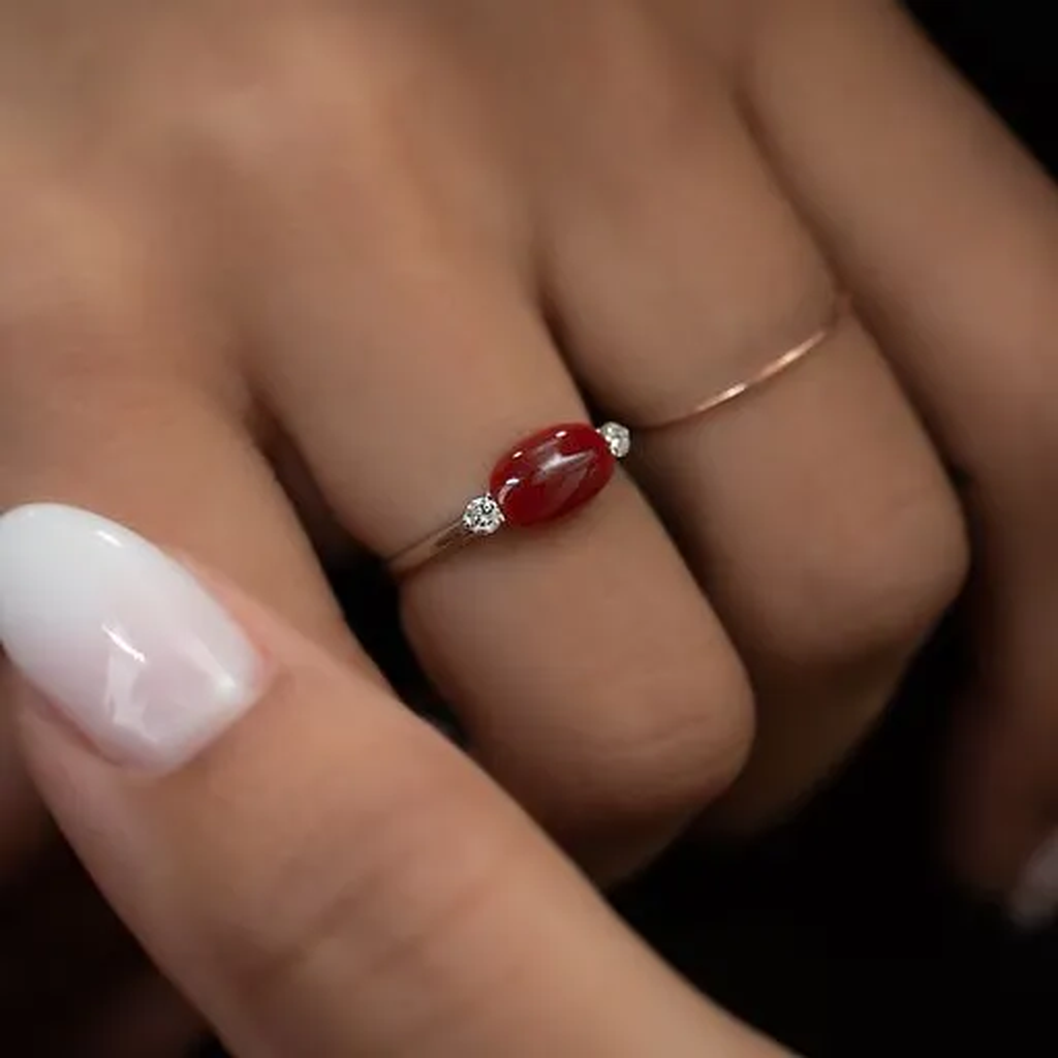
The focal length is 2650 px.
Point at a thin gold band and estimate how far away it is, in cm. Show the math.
Location: (761, 372)
Opposite edges: (637, 428), (848, 310)
Span in pixels = √((848 - 637)² + (428 - 310)²) = 242 px
Actual span ≈ 1.6 cm
Depth = focal length × actual span / span in pixels = 2650 × 1.6 / 242 = 17.5 cm
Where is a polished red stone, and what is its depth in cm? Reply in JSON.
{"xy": [552, 474], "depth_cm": 16.3}
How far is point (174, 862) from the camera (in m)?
0.14
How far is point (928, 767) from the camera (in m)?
0.20
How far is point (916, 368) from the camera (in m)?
0.18
